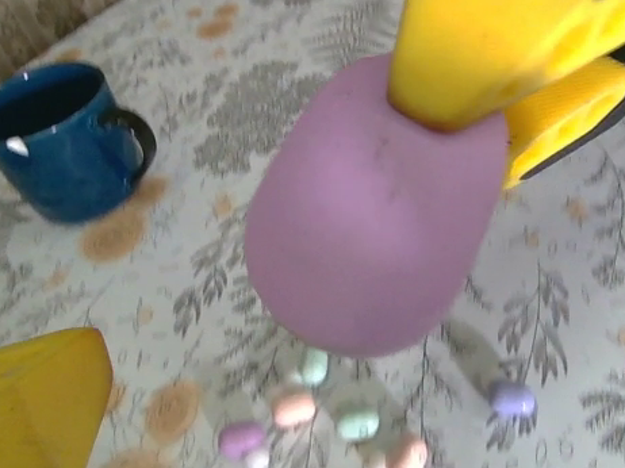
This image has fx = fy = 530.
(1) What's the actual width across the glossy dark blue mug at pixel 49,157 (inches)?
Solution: 4.6 inches
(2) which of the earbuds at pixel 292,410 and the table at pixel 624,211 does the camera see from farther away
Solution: the table
